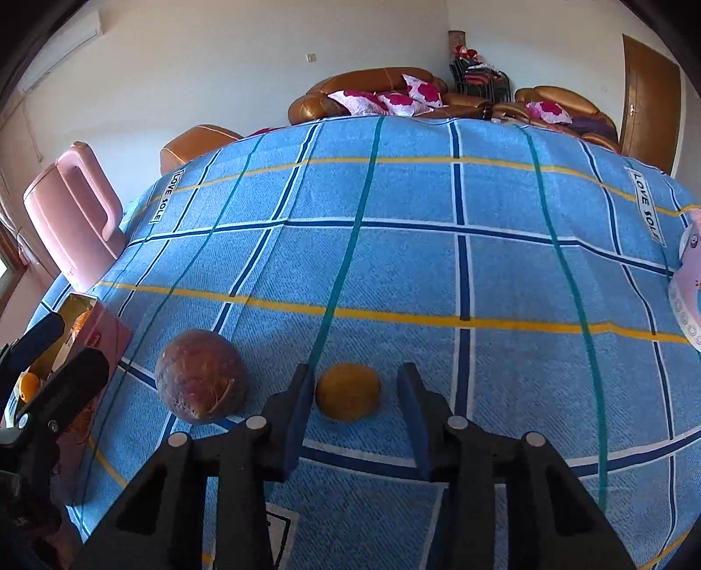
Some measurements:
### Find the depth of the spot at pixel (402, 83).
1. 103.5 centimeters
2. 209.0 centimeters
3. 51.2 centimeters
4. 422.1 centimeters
2

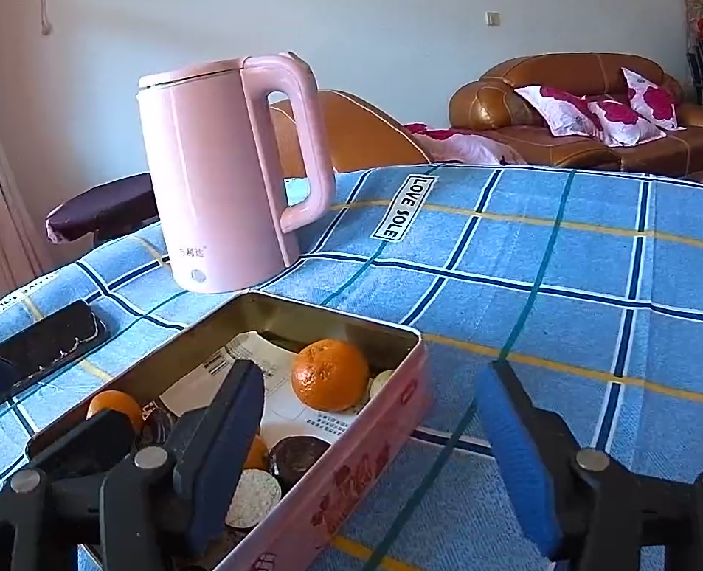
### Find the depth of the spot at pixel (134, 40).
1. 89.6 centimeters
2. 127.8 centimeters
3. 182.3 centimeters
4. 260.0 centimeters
3

